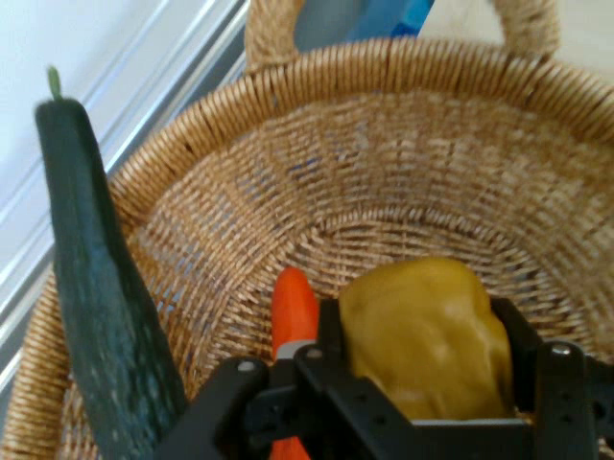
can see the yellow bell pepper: 1
